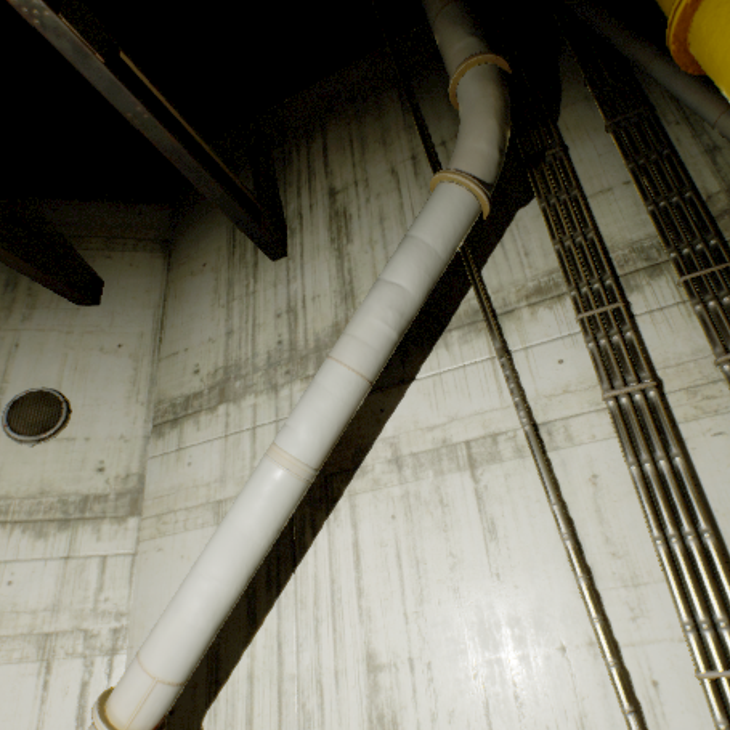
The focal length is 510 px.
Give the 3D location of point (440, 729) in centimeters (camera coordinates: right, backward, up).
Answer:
(62, -415, -301)

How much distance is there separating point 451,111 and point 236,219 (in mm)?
3281

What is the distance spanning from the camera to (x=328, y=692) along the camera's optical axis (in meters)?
4.66

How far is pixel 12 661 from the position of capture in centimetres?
559

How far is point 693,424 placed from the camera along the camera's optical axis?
4.28 metres

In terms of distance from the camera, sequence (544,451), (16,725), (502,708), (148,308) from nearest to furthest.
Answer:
(502,708) < (544,451) < (16,725) < (148,308)

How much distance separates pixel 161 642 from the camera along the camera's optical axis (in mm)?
4169

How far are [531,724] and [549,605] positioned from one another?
2.88 feet

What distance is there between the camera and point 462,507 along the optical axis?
483cm

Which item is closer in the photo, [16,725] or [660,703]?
[660,703]

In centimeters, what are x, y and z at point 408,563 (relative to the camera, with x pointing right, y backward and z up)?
(41, -483, -189)

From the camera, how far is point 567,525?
14.0ft

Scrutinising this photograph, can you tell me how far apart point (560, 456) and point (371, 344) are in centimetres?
200

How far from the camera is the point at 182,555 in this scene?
19.8 ft

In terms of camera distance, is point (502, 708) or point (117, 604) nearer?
point (502, 708)

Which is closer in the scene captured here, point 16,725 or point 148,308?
point 16,725

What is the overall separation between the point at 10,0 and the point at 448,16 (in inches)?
163

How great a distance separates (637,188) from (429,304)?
7.86 ft

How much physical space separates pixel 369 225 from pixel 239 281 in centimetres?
214

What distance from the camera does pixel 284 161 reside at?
837 centimetres

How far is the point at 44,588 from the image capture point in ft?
19.7

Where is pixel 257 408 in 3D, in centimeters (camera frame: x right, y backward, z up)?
(-136, -646, -55)

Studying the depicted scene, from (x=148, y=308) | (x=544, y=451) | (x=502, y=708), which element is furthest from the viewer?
(x=148, y=308)
